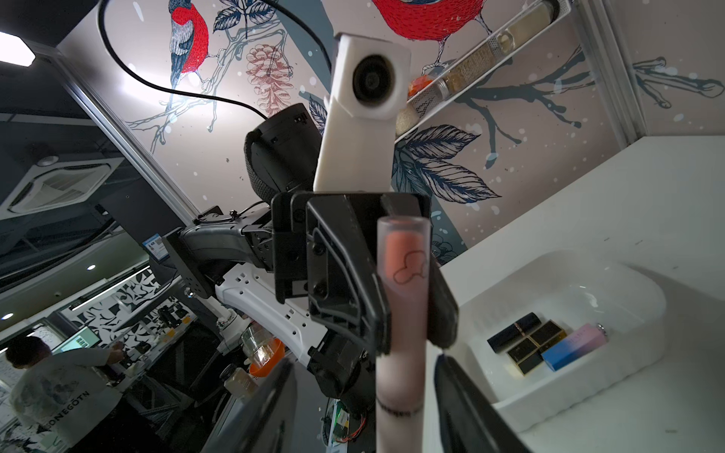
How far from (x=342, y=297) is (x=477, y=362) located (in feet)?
1.165

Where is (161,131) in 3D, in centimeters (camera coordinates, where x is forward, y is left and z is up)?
(64.3, 51.4, 21.9)

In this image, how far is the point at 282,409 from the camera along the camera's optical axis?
0.275ft

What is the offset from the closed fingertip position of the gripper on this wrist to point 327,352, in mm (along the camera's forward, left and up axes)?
(312, 58, -140)

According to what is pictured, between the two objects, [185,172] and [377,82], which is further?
[185,172]

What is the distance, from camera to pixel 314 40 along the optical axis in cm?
58.7

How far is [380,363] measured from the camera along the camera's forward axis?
0.307 feet

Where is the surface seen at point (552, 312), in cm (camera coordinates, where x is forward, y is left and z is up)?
(37.9, -28.0, -12.3)

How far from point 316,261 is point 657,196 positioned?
0.596 m

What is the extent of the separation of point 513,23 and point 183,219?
870 mm

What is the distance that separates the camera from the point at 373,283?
89 millimetres

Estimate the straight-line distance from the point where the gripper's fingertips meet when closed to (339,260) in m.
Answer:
0.040

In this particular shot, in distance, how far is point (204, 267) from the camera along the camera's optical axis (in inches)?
16.25

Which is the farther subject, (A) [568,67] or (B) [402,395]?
(A) [568,67]

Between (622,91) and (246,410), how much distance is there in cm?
86.8

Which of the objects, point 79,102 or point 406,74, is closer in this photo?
point 406,74

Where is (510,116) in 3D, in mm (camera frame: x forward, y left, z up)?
(625, -359, 247)

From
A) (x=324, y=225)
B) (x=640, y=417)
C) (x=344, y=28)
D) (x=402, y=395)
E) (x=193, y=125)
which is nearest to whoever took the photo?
(x=402, y=395)

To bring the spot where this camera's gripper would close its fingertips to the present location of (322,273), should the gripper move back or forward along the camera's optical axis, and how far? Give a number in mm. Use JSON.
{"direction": "forward", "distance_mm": 44}

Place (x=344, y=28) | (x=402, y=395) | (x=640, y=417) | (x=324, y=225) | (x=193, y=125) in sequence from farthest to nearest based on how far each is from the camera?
1. (x=193, y=125)
2. (x=344, y=28)
3. (x=640, y=417)
4. (x=324, y=225)
5. (x=402, y=395)

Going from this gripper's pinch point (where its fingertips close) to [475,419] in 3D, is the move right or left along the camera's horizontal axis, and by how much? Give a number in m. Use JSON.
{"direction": "right", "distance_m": 0.027}

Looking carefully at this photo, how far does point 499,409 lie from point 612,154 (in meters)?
0.704

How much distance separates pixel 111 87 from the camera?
0.615m

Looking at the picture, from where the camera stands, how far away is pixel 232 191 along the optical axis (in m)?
0.683

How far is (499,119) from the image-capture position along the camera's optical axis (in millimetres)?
628

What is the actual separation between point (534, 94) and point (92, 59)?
41.42 inches

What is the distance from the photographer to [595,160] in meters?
0.647
